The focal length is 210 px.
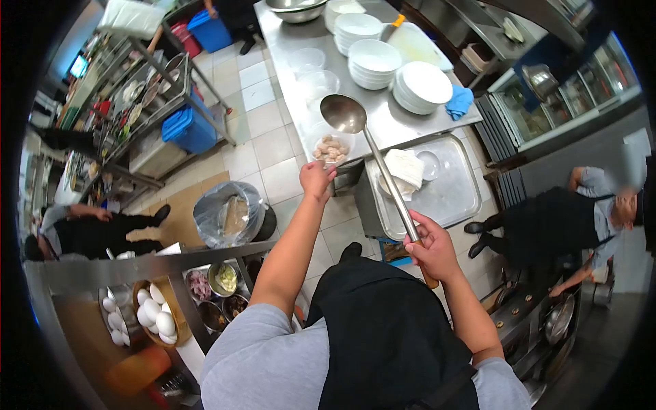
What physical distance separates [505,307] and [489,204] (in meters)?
0.924

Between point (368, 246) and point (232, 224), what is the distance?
3.107ft

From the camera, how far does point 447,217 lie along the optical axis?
2.458 feet

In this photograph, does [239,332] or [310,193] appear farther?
[310,193]

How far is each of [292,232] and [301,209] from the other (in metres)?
0.064

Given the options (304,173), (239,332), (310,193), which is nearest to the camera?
(239,332)

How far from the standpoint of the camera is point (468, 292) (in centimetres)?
34.8

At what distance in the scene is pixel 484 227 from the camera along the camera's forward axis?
1.460 meters

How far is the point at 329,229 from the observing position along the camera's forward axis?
1539mm

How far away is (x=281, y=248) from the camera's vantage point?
438mm

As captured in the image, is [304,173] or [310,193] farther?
[304,173]

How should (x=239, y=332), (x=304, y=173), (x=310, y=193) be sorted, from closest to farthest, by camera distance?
1. (x=239, y=332)
2. (x=310, y=193)
3. (x=304, y=173)

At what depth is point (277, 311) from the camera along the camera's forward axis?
0.992 feet

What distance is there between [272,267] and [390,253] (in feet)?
2.754

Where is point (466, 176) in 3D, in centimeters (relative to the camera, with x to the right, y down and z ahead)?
(54.2, -10.8, 76.5)

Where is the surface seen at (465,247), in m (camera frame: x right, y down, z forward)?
(1.064, 0.372, 1.499)

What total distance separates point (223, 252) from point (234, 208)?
0.663 meters

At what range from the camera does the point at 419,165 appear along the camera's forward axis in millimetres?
604

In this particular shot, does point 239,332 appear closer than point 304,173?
Yes

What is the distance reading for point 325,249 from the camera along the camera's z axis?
1506 mm

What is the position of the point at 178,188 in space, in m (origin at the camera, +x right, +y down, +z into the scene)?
(-1.550, -0.132, 1.602)

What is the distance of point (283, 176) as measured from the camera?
1583 millimetres

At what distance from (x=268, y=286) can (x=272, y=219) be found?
114.8 cm
